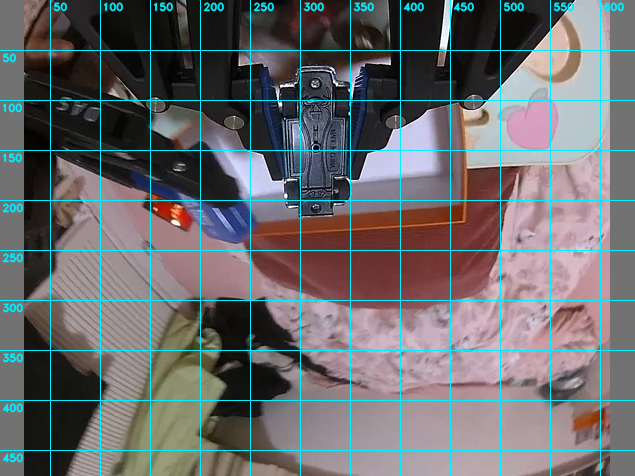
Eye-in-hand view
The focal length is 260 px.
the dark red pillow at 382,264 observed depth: 26.2 cm
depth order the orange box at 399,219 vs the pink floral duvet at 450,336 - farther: The pink floral duvet
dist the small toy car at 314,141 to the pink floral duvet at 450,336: 48.0 cm
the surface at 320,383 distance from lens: 114.3 cm
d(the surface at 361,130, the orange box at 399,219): 12.7 cm
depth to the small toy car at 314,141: 9.7 cm
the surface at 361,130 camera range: 8.5 cm
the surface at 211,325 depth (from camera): 99.3 cm
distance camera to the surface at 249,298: 87.0 cm
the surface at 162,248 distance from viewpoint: 82.0 cm
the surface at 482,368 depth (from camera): 50.2 cm
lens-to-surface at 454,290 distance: 27.9 cm
